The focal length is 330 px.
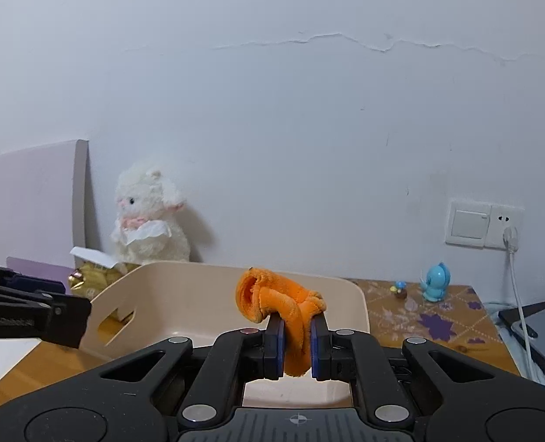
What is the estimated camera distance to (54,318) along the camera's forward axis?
0.158 meters

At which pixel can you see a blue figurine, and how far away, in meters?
[435,283], 0.524 meters

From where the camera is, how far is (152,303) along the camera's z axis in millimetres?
437

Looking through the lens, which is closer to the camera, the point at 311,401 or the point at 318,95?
the point at 311,401

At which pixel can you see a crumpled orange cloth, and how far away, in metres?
(273, 299), 0.132 metres

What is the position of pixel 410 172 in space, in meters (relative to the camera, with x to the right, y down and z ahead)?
(0.250, -0.092, 0.556)

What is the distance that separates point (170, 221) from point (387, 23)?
0.550 metres

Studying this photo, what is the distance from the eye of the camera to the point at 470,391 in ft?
0.179

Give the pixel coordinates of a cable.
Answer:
(514, 279)

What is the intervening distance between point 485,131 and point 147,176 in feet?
2.073

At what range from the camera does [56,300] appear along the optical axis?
17.1cm

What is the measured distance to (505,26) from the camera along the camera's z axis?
420 millimetres

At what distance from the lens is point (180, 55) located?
0.579 metres

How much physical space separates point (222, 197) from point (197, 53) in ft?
0.975

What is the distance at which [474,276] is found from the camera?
1.902 ft

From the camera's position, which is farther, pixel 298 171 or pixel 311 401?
pixel 298 171

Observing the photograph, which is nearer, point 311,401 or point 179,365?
point 179,365

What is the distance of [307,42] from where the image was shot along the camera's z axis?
0.526m

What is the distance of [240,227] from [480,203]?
0.480 metres

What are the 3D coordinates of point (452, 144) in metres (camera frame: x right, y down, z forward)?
(0.324, -0.145, 0.521)
